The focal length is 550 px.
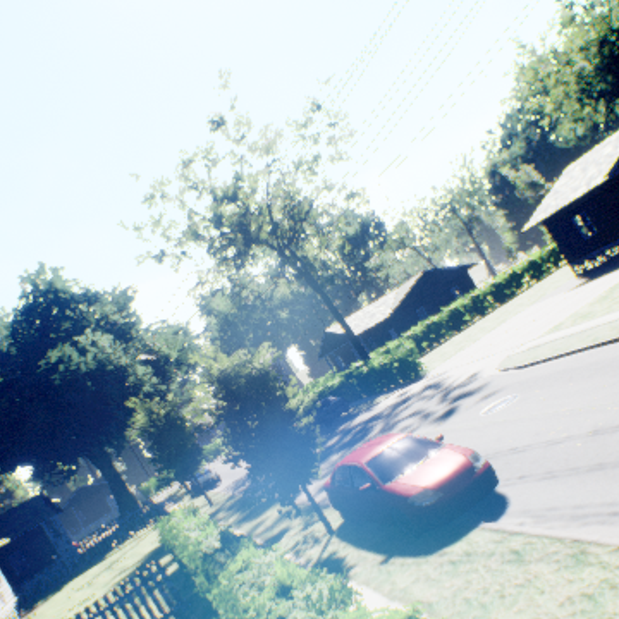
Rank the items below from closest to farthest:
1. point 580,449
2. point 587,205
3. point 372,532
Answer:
point 580,449 → point 372,532 → point 587,205

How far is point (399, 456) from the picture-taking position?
36.3ft

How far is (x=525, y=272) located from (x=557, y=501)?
49.3 meters

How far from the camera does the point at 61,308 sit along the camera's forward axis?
191ft

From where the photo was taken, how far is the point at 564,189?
37.3 m

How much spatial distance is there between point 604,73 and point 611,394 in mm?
53387

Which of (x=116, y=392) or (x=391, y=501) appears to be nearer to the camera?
(x=391, y=501)

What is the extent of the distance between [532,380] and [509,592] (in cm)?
1150

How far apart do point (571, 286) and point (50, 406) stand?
42530 mm

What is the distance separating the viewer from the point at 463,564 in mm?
7892

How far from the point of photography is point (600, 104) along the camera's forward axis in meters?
60.1

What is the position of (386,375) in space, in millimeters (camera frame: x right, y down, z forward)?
(4979, 4566, 36135)

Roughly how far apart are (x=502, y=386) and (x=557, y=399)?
197 inches

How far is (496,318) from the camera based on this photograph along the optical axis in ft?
137

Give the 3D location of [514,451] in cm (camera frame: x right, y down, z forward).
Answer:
(444, 314, 1181)

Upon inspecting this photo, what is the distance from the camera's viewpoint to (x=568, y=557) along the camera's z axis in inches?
263

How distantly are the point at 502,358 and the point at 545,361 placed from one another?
4.78 meters

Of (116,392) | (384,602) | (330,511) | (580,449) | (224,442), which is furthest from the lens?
(116,392)

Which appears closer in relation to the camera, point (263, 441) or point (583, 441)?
point (583, 441)

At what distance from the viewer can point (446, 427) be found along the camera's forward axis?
57.1ft

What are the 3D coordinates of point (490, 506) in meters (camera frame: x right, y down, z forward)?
(3.28, 3.61, 9.73)

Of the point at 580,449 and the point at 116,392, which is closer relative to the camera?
the point at 580,449

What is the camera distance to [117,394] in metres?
51.2
